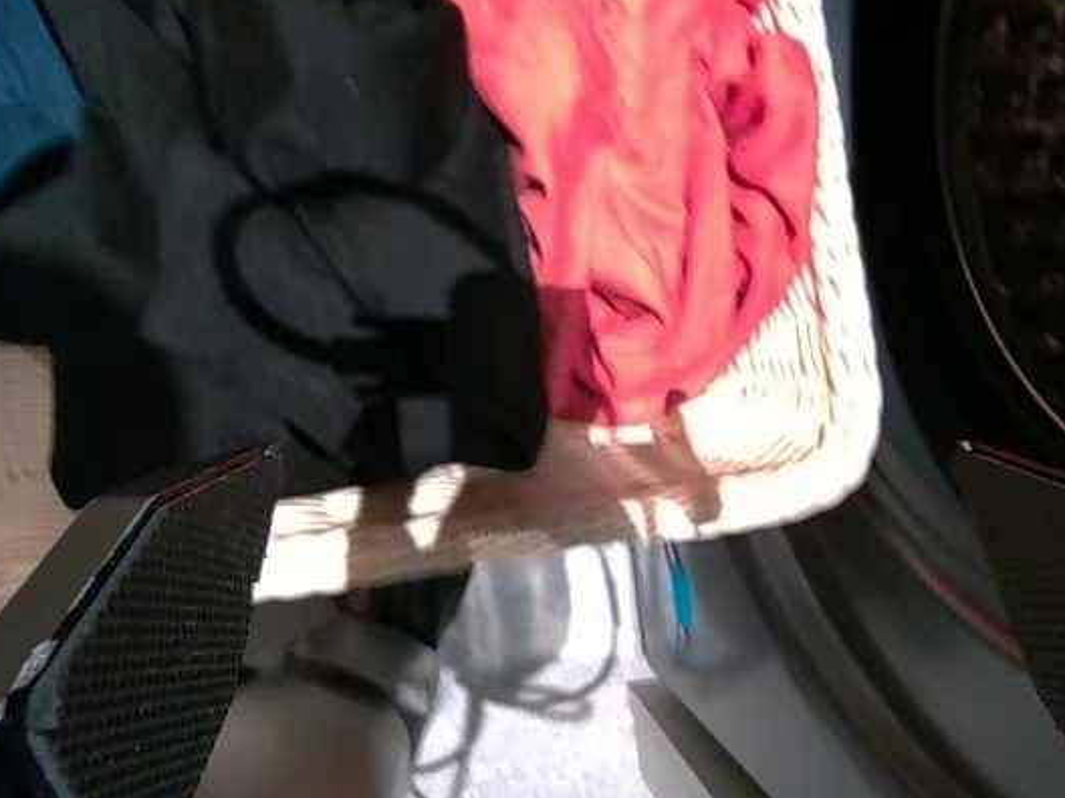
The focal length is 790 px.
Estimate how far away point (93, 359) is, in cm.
23.5
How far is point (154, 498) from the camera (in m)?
0.080
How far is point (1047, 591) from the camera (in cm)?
8.7
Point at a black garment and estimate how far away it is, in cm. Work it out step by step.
Position in the image: (277, 250)
Edges: (4, 211), (511, 188)
Apparent span = √((511 - 4)² + (211 - 188)²) = 508 px
Real span ≈ 15.7 cm
Distance = focal length × real span / apparent span = 790 × 15.7 / 508 = 24.4 cm
